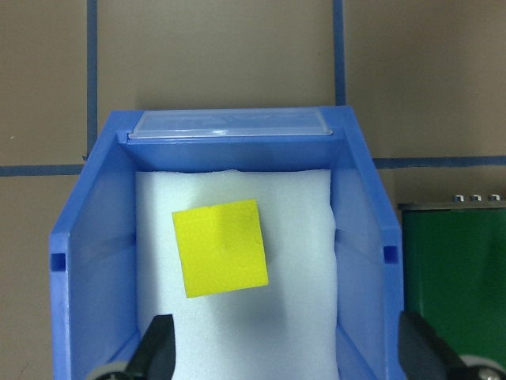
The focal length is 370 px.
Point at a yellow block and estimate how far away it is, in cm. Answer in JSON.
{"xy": [220, 245], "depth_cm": 25.4}
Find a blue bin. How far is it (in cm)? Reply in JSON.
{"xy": [92, 241], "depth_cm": 24.0}
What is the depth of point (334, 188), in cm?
30.6
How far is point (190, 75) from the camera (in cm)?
34.7
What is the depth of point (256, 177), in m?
0.32
